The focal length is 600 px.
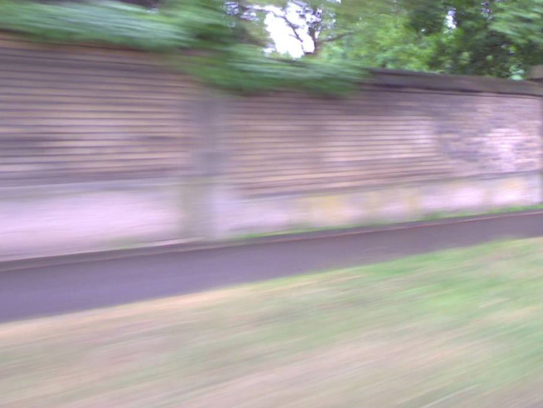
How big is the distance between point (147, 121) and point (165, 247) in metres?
1.48

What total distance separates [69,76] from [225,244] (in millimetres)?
2661

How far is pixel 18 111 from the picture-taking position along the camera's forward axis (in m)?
6.47

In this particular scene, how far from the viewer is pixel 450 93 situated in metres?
10.8

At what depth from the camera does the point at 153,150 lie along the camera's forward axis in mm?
7460

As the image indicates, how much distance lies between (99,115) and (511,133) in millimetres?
8632

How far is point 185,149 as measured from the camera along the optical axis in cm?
768

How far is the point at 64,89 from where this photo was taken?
674 cm

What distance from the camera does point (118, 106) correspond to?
7125mm

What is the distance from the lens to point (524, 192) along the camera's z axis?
40.9ft

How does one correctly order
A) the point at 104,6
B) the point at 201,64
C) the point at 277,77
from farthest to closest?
1. the point at 277,77
2. the point at 201,64
3. the point at 104,6

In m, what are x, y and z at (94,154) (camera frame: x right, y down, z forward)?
(-2.02, -0.55, 7.03)

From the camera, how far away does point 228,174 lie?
815 centimetres

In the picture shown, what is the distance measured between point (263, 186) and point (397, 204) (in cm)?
279

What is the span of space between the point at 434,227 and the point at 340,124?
7.24 feet

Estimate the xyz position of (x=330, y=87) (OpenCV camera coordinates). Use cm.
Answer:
(88, -167, 878)

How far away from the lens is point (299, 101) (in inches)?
345

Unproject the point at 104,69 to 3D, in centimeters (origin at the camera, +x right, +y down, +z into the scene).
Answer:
(-191, -149, 694)

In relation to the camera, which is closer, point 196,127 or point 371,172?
point 196,127

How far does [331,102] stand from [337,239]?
214 centimetres

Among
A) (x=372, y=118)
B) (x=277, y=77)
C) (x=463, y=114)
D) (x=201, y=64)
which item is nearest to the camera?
(x=201, y=64)

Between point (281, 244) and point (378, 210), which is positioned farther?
point (378, 210)

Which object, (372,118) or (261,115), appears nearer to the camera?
(261,115)
